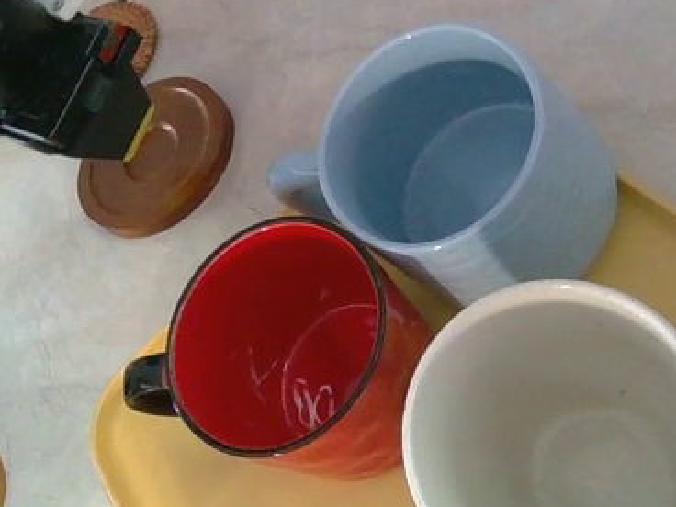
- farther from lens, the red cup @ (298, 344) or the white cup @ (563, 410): red cup
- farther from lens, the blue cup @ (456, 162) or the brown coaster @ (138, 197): brown coaster
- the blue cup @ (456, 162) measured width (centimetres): 8
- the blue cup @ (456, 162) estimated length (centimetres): 12
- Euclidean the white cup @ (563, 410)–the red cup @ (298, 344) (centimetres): 12
